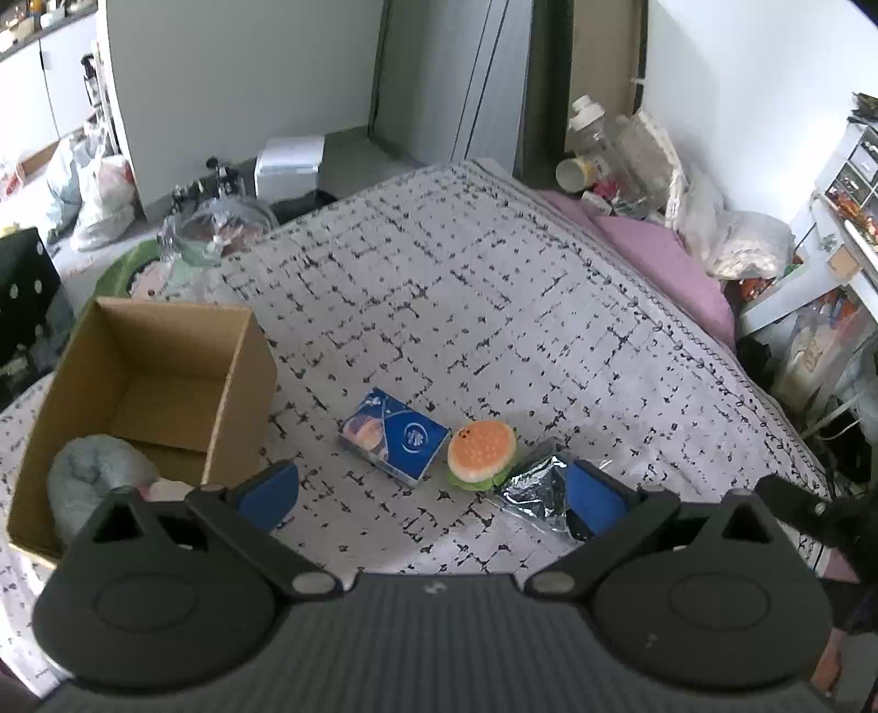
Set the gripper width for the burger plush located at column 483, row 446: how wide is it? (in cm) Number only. 4.9
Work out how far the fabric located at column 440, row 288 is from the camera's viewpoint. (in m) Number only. 0.407
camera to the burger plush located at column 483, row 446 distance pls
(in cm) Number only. 29.1
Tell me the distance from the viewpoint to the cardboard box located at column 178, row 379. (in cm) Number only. 30.5
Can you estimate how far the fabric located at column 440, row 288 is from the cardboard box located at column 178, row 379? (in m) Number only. 0.265
